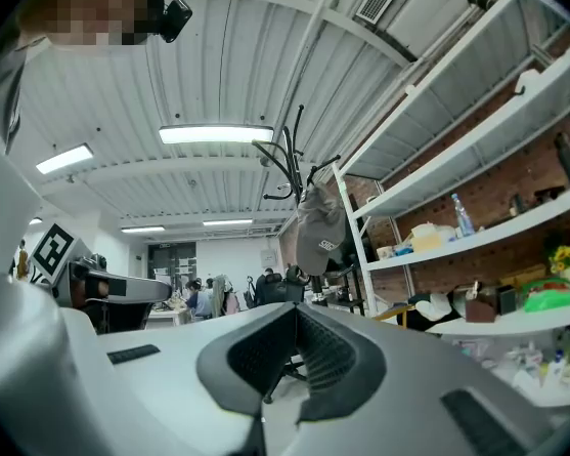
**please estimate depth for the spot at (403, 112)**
~0.66 m.

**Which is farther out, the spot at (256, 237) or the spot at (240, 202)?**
The spot at (256, 237).

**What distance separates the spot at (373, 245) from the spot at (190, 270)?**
~5.45 m.

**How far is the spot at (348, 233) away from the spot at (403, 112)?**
~1.20 m.

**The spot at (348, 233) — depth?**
~1.58 m.

